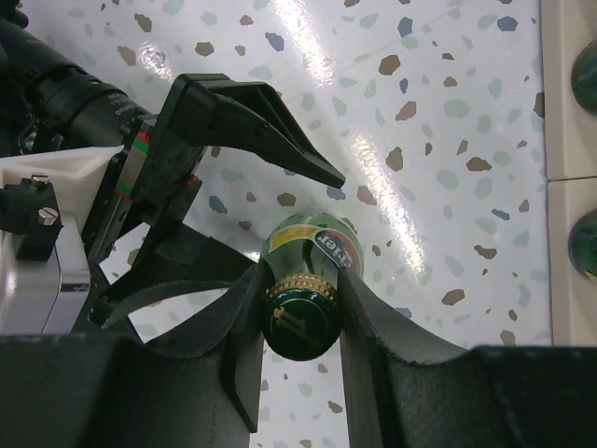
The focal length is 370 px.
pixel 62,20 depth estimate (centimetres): 31.4
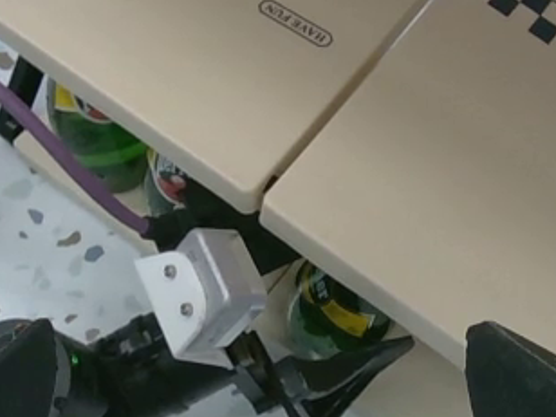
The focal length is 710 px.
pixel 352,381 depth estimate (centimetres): 40.2
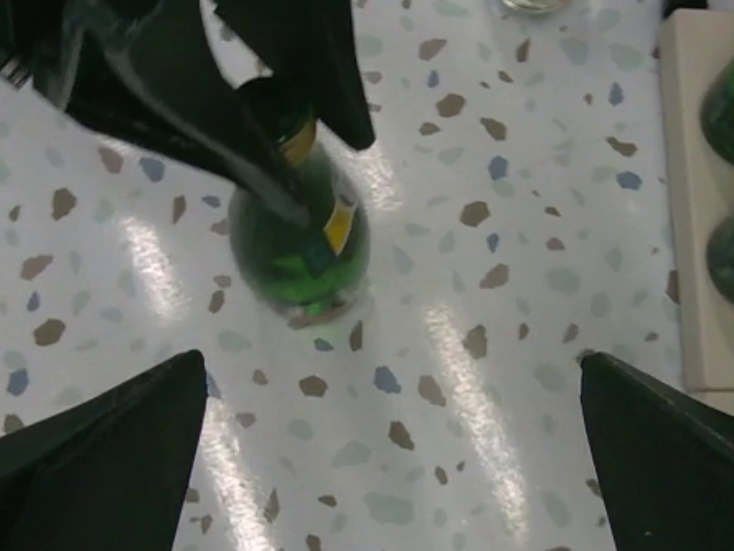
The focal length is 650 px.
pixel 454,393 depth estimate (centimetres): 37.2
